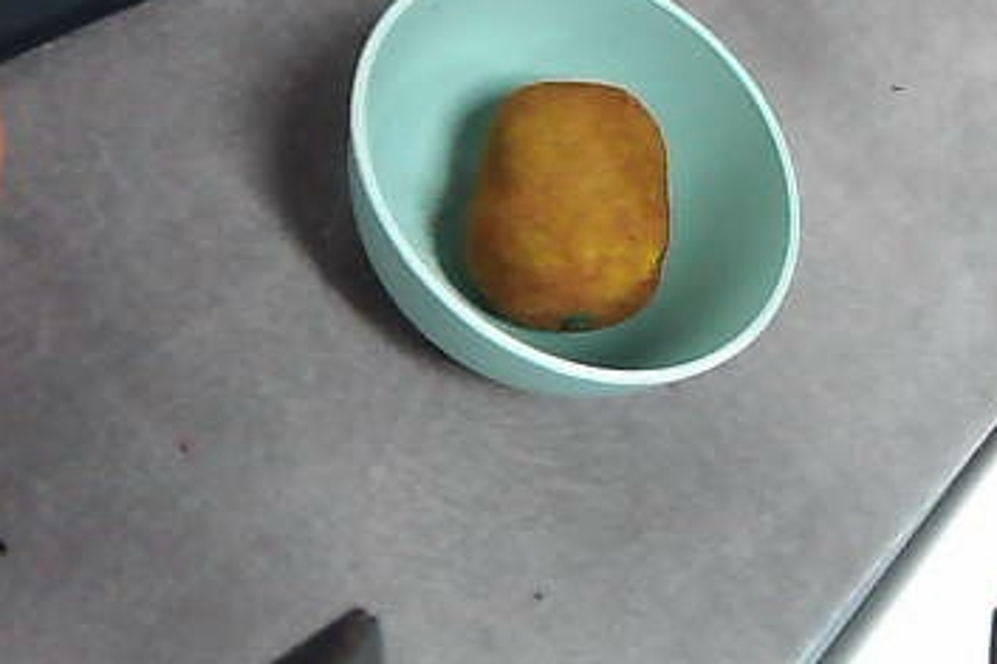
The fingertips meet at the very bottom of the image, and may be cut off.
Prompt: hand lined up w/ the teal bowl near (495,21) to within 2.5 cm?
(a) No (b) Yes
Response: a

